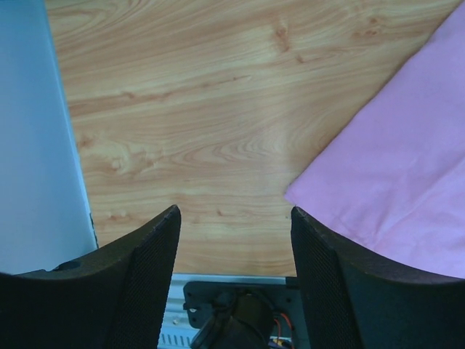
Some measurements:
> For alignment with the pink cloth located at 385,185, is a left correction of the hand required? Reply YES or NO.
NO.
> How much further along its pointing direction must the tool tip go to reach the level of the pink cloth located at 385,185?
11.0 centimeters.
